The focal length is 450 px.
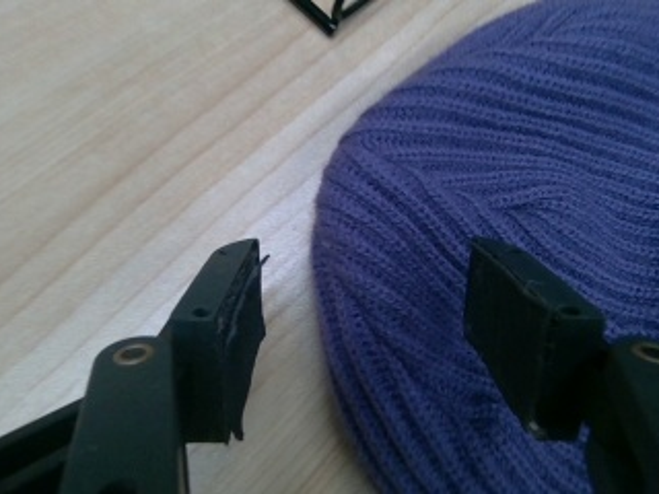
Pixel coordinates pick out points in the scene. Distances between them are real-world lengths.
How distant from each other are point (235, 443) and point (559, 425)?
8.3 centimetres

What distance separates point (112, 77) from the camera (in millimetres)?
143

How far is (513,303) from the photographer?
8.0cm

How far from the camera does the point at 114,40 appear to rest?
0.15 meters

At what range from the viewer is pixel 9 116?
0.449 ft

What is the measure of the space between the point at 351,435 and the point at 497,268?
62mm

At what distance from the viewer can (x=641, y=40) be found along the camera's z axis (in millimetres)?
142

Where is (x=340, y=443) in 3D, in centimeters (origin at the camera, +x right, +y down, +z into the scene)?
(0.3, 5.5, 12.4)

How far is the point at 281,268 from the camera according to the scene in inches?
5.28

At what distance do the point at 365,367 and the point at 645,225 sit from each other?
9.4 cm

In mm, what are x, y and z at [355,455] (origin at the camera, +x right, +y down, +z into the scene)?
(7, 57, 121)

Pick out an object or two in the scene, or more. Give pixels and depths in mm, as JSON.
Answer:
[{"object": "beanie", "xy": [563, 175], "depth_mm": 132}]

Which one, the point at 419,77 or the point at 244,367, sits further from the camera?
the point at 419,77

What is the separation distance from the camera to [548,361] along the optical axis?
7.2cm

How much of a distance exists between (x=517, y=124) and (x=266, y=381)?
0.345 ft

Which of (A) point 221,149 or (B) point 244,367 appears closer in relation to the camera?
(B) point 244,367

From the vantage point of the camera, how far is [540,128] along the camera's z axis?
13.6 cm
